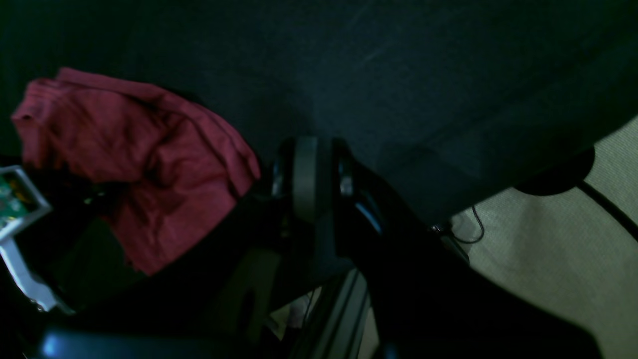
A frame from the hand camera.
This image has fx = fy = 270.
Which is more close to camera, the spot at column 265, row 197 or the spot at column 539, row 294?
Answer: the spot at column 265, row 197
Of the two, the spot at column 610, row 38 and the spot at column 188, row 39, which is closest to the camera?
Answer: the spot at column 610, row 38
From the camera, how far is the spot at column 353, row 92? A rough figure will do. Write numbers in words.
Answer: twenty centimetres
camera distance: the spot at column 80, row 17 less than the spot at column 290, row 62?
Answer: no
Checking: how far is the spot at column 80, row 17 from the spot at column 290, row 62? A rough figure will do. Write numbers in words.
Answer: twenty-two centimetres
